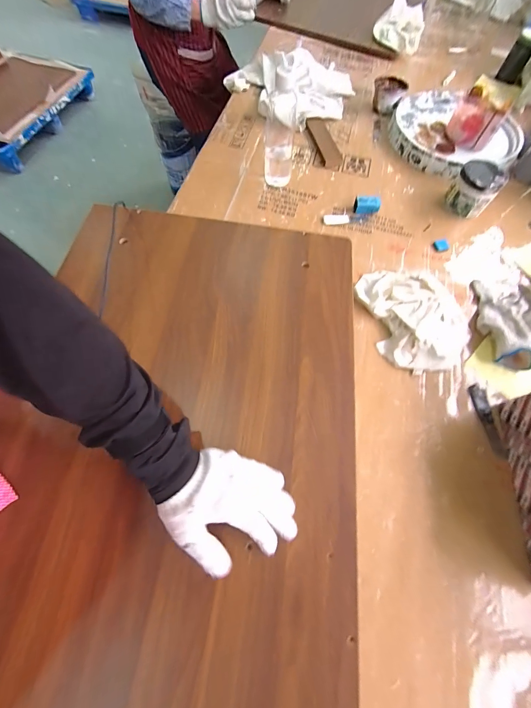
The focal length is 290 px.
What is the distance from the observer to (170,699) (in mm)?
284

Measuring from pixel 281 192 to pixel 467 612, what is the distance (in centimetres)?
73.1

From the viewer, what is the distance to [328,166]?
0.639 metres

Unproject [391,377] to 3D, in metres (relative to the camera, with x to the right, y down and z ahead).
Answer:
(0.202, 0.038, 0.458)

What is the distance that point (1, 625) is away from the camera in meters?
0.295

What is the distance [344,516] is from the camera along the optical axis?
357 mm

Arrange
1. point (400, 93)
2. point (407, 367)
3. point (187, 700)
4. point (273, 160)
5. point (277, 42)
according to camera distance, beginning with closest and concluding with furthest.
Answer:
point (187, 700)
point (407, 367)
point (273, 160)
point (400, 93)
point (277, 42)

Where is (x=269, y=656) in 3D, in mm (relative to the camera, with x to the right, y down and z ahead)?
(4, 320, 303)

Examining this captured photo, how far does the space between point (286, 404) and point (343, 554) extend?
0.191 meters

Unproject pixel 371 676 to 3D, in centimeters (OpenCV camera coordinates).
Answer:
(11.6, 35.4, 31.5)

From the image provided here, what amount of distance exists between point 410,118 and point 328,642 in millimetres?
979

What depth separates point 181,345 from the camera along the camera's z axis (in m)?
0.441

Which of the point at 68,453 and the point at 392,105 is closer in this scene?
the point at 68,453

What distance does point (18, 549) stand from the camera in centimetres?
32.4

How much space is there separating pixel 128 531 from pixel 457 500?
42.0 centimetres

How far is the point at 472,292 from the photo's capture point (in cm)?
52.2

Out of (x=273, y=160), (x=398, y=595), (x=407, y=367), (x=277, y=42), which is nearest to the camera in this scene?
(x=398, y=595)

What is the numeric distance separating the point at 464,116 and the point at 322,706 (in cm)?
96.0

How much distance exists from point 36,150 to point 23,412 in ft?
6.647

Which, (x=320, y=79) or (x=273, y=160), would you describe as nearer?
(x=273, y=160)

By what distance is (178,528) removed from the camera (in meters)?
0.288

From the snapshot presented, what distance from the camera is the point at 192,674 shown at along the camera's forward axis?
292 millimetres
